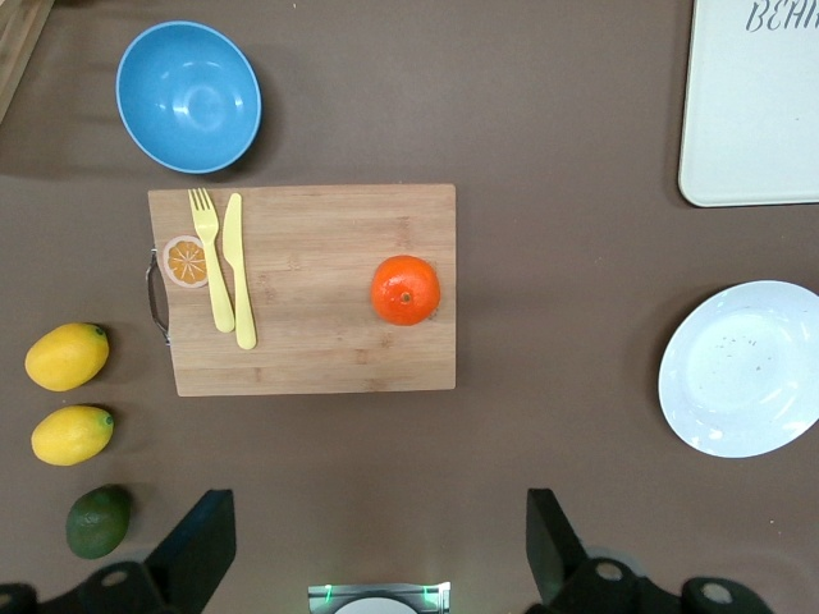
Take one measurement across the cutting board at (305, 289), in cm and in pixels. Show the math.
True span ≈ 32.3 cm
Edge pixels: (165, 293), (454, 286)
Span in pixels = √((454 - 165)² + (293 - 286)²) = 289 px
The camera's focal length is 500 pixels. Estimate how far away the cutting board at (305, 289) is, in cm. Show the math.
Distance from the camera = focal length × true span / span in pixels = 500 × 32.3 / 289 = 55.9 cm
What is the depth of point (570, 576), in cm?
11.1
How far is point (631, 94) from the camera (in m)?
0.528
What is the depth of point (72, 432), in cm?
54.6
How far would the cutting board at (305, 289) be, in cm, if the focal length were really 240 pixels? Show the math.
Distance from the camera = focal length × true span / span in pixels = 240 × 32.3 / 289 = 26.8 cm
